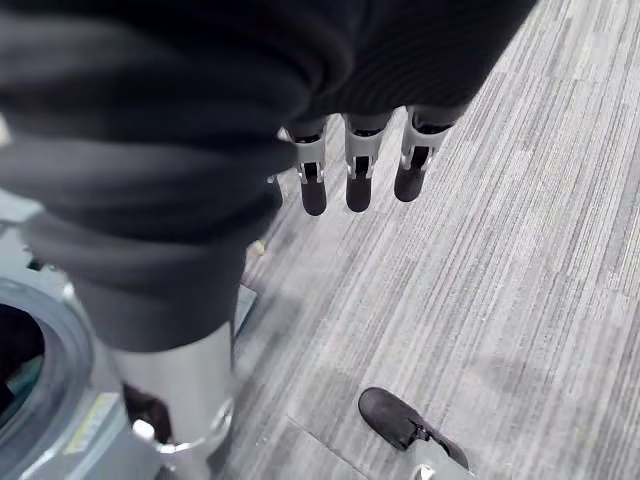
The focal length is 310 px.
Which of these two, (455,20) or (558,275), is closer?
(455,20)

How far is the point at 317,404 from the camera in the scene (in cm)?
55.5

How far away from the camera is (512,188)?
61.1cm

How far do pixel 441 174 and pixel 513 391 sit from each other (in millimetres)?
422

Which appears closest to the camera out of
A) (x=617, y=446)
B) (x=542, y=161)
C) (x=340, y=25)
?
(x=340, y=25)

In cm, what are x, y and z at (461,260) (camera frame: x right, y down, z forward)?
(28.8, 1.0, 58.3)

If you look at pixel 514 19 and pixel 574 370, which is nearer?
pixel 514 19

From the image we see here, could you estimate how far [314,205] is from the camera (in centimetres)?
18.6

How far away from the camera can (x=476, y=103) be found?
0.71m

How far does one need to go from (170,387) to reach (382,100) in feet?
0.29

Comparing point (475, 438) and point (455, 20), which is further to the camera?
point (475, 438)

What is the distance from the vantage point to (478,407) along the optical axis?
1.603 ft

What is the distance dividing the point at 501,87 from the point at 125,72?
0.88 metres

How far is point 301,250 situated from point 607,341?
1.762 ft

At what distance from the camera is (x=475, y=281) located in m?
0.56

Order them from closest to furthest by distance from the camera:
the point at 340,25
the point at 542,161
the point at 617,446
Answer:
1. the point at 340,25
2. the point at 617,446
3. the point at 542,161

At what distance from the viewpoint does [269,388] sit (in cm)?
59.1

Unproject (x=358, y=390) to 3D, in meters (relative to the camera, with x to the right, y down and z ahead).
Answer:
(0.092, 0.233, 0.545)

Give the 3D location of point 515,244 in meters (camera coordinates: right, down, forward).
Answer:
(0.377, -0.019, 0.568)

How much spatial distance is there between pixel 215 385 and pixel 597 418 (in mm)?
610

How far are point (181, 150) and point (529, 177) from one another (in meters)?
0.73

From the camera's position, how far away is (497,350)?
0.51 meters

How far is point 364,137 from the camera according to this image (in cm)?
13.8
